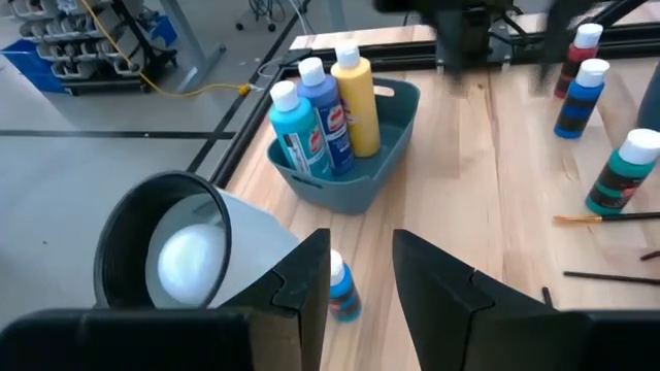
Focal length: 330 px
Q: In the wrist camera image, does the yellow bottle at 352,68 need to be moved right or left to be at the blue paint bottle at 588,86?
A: right
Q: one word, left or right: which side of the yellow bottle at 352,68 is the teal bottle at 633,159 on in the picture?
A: right
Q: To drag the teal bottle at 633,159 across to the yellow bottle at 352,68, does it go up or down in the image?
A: up
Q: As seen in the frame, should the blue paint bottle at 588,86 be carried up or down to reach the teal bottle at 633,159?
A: down
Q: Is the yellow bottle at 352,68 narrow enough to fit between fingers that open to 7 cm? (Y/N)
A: Y
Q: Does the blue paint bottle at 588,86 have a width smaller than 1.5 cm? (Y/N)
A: N
